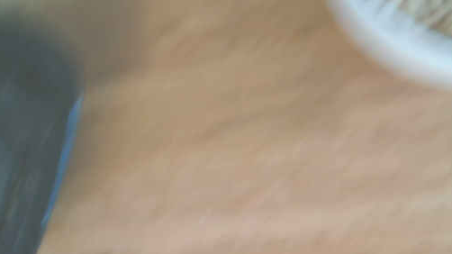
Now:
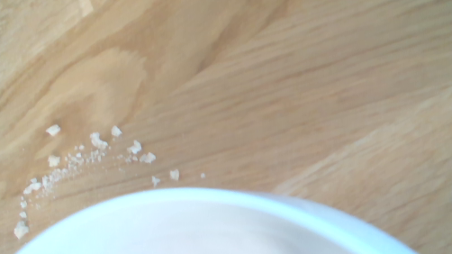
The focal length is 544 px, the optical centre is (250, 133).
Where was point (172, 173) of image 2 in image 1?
out of view
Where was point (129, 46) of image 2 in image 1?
out of view
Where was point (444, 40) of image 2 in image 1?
out of view
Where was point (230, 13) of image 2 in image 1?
out of view
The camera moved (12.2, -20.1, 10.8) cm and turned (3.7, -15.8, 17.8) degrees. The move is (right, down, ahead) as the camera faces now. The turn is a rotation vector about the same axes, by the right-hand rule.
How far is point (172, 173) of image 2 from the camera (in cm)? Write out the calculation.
Same point in image 1: out of view, so can't triangulate
Estimated depth ≈ 19.9 cm
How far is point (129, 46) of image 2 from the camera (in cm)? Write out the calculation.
Same point in image 1: out of view, so can't triangulate
Estimated depth ≈ 21.4 cm
